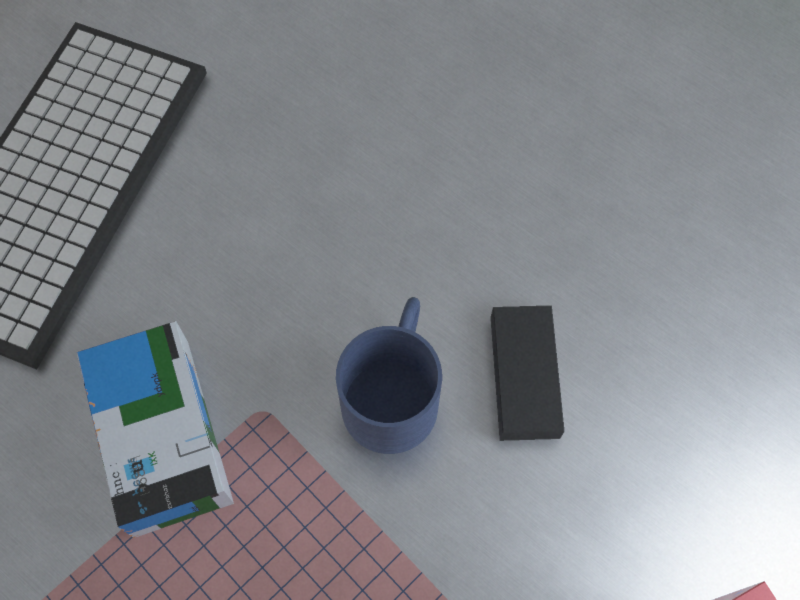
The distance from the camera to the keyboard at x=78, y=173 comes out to 32 in.
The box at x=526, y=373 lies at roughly 29 in from the camera.
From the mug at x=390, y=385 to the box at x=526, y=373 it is 4 in.
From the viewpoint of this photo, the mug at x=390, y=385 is 30 in away.
